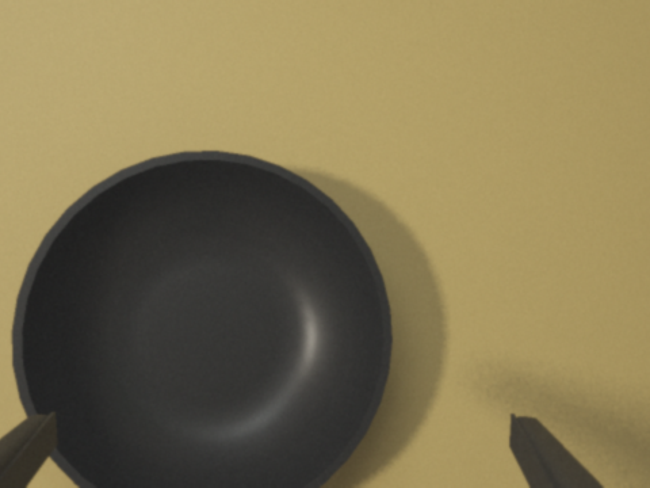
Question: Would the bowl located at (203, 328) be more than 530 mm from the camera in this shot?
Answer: no

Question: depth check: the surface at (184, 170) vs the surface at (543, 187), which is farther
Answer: the surface at (543, 187)

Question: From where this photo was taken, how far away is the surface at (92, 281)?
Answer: 256 mm

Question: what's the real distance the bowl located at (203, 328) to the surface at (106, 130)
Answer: 77 mm

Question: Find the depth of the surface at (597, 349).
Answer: 294 mm

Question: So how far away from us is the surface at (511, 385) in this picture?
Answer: 287 mm

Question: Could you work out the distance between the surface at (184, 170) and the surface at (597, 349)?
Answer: 168 mm

